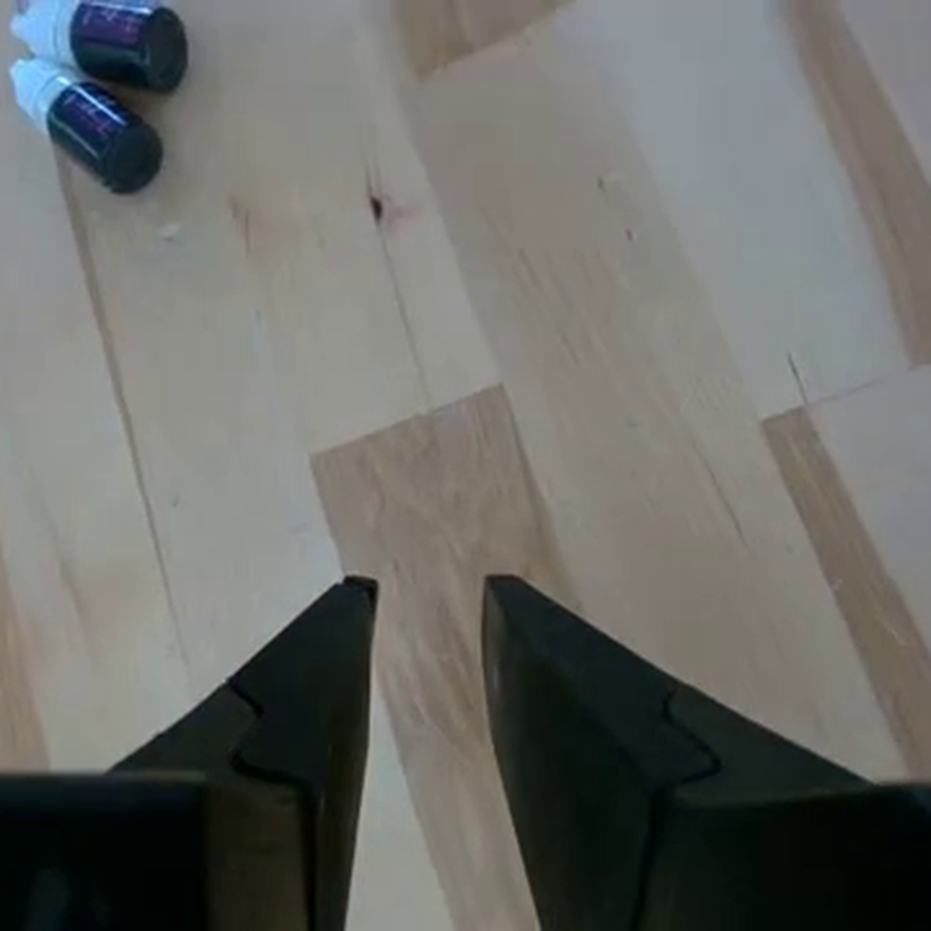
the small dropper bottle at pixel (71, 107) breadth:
2 cm.
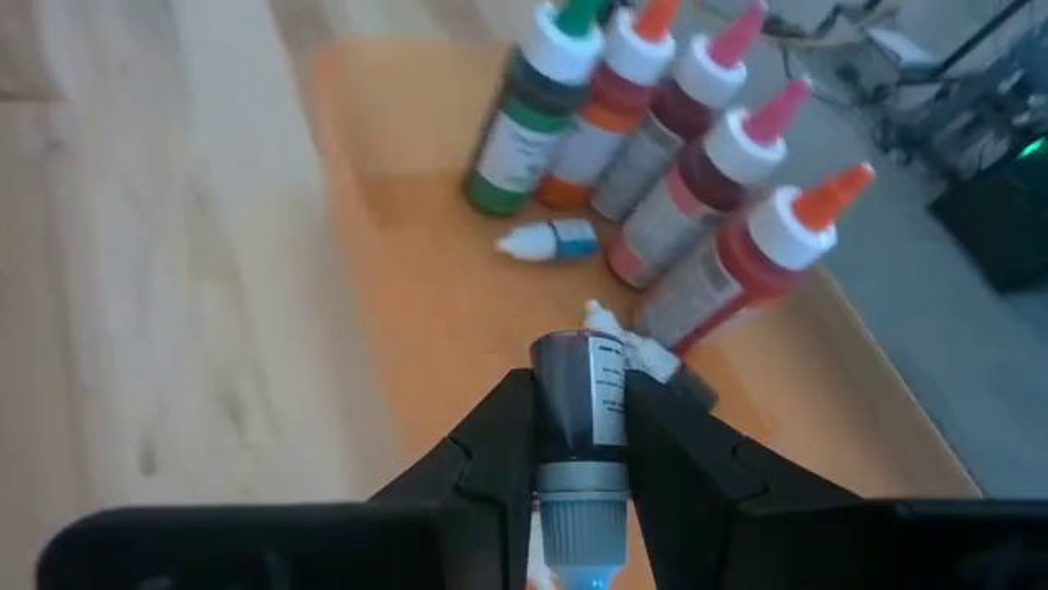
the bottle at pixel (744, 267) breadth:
3 cm.
